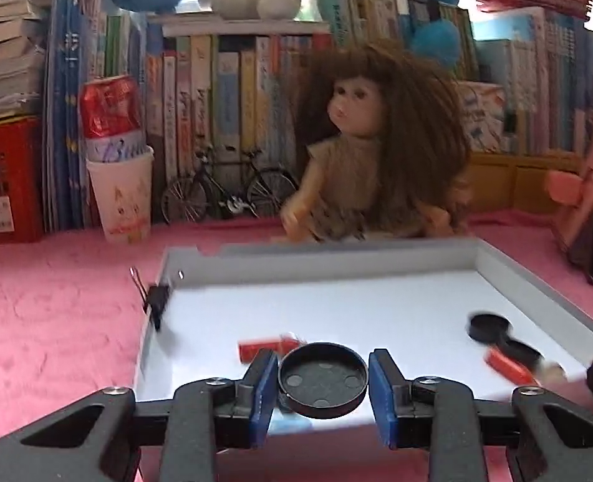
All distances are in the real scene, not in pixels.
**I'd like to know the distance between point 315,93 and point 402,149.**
around 4.7 in

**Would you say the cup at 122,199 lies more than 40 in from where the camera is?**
nope

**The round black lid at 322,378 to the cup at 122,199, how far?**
around 15.0 in

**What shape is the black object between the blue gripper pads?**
It is round and flat, like a disc.

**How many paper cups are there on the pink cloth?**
One

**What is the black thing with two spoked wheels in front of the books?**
It is a small model bicycle.

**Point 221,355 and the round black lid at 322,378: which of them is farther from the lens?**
point 221,355

